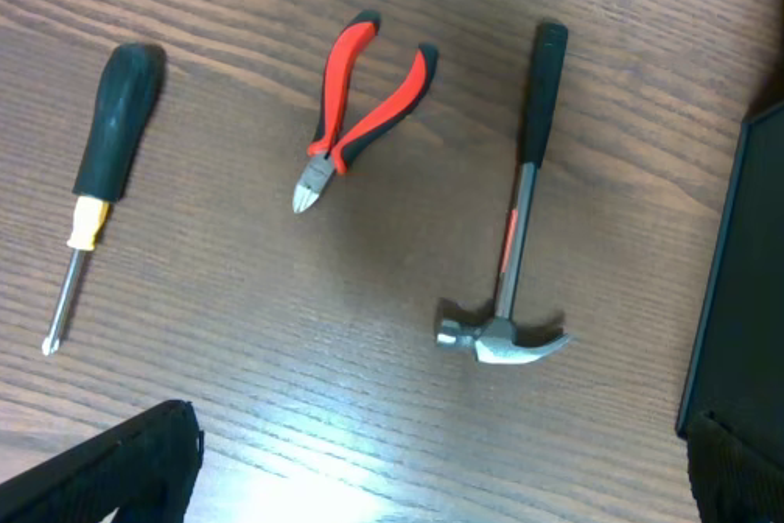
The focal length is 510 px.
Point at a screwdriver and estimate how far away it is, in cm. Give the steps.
Pixel: (129, 83)
Endpoints: (42, 348), (143, 44)
Size in the image = √((143 - 42)² + (348 - 44)²) = 320 px
Physical size ≈ 15.2 cm
Distance from the camera = focal length · physical size / size in the image = 510 · 15.2 / 320 = 24.2 cm
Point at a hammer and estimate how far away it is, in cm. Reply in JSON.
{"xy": [490, 338], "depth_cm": 24.6}
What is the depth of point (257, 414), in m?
0.244
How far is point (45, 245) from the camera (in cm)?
24.2
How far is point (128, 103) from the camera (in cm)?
23.6
